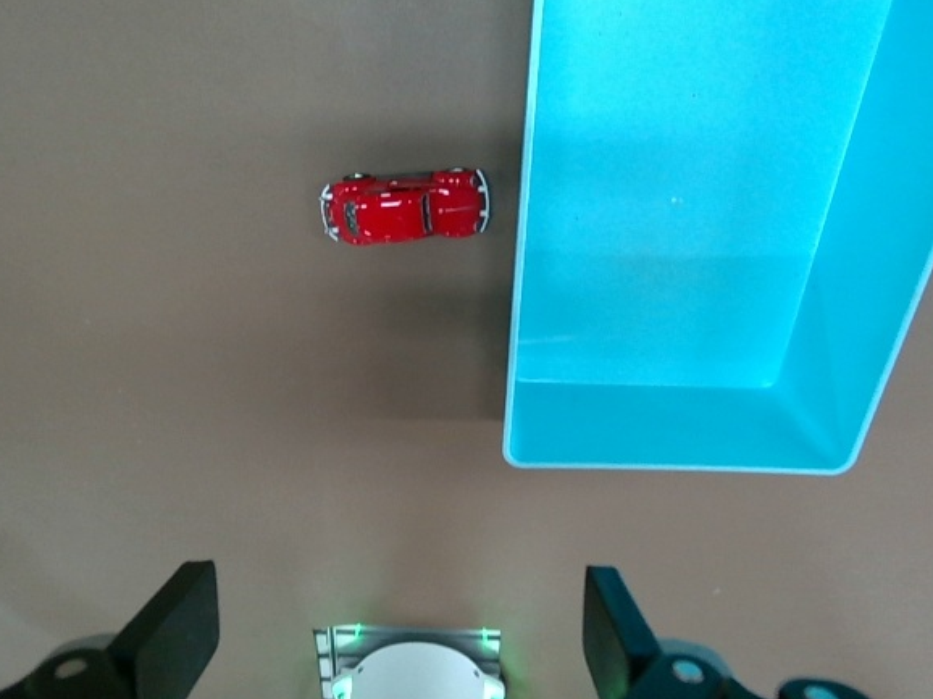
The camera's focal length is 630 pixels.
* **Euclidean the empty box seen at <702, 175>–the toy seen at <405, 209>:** 210 millimetres
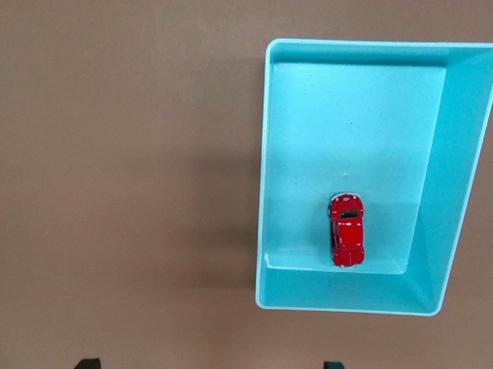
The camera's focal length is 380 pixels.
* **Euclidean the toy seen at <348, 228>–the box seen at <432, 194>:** 120 millimetres
